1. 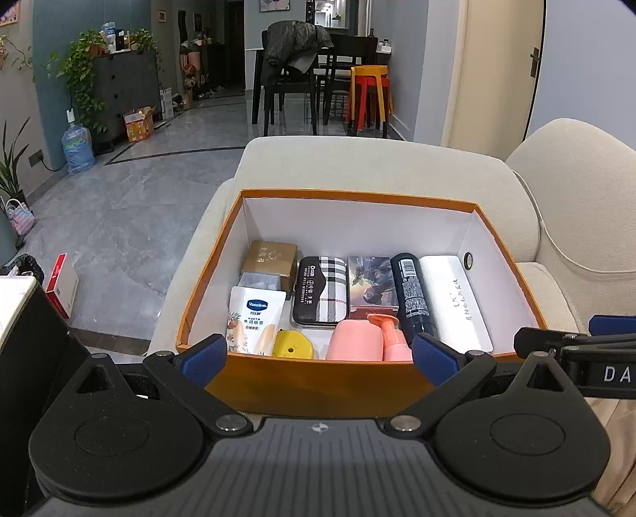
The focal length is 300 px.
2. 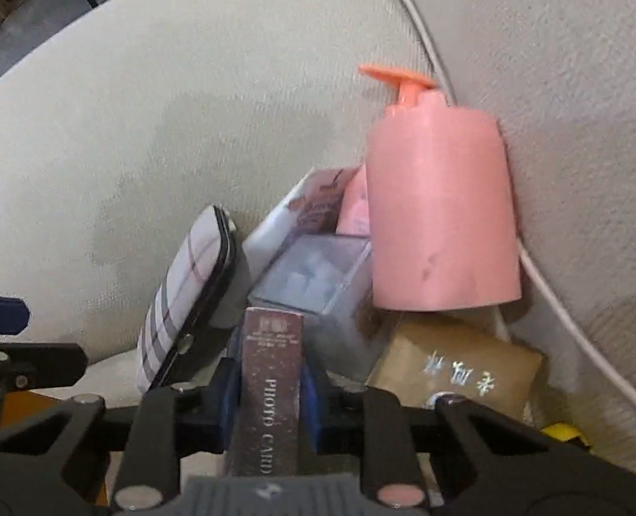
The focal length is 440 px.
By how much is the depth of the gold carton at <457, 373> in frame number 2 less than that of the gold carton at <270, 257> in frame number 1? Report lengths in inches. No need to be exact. 8in
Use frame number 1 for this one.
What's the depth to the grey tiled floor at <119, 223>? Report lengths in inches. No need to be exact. roughly 47in
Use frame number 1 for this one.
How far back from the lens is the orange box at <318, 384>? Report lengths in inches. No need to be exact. roughly 8in
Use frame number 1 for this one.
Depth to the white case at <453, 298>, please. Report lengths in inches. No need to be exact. roughly 13in
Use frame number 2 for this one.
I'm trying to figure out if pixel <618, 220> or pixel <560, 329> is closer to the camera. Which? pixel <618, 220>
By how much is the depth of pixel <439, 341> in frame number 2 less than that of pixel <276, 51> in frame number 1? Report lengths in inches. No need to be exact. 51in
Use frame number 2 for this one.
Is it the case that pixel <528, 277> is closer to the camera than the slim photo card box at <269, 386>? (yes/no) no
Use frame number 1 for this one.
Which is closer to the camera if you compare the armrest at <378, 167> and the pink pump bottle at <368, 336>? the pink pump bottle
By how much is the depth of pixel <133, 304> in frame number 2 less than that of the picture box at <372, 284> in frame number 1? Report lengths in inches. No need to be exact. 2in
